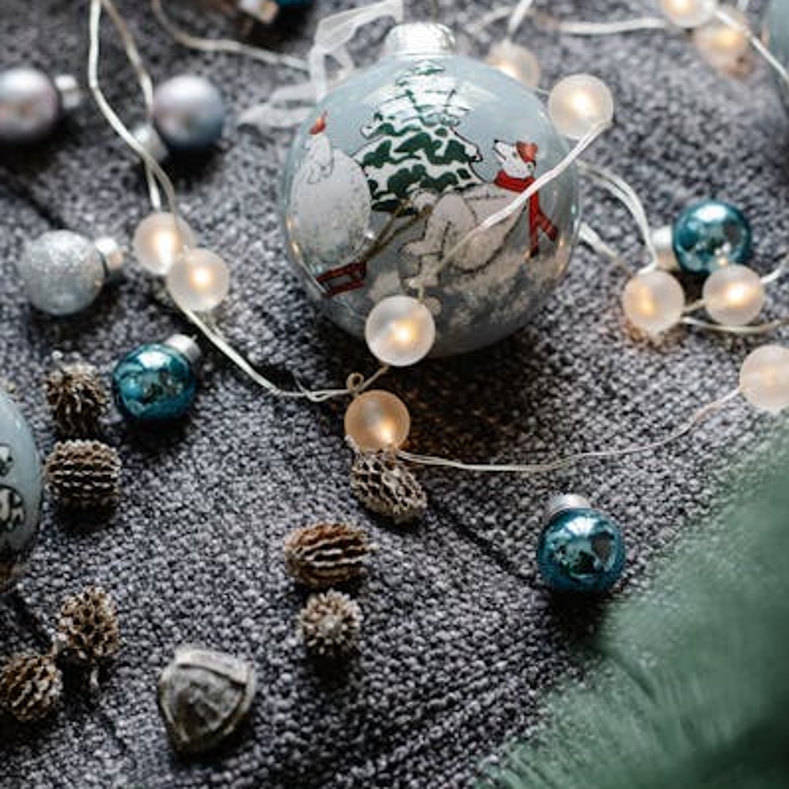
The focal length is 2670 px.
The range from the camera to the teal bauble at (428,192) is 68.2 cm.
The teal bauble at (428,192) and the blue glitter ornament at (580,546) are 9.9 cm apart.
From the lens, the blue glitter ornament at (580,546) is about 68.2 cm away.
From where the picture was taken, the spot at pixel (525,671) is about 68.2 cm away.
